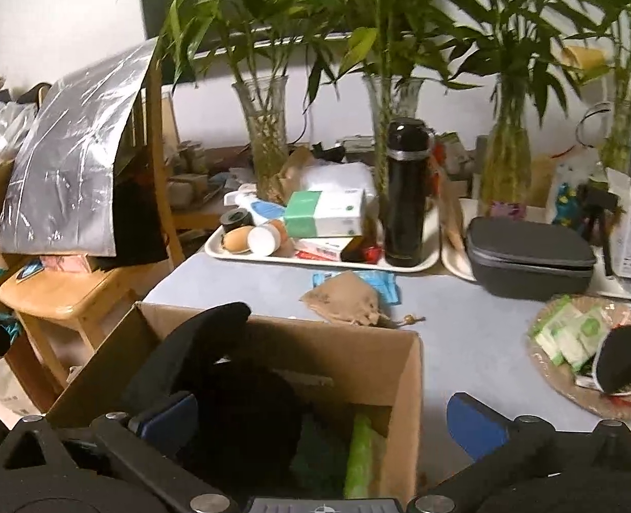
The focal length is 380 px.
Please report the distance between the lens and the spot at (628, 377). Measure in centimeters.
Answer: 33.7cm
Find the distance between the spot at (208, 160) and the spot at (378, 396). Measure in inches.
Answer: 47.8in
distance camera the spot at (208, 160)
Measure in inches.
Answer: 52.3in
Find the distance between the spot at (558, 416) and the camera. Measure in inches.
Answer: 13.6in
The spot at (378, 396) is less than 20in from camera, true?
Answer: yes
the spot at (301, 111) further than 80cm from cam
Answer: yes
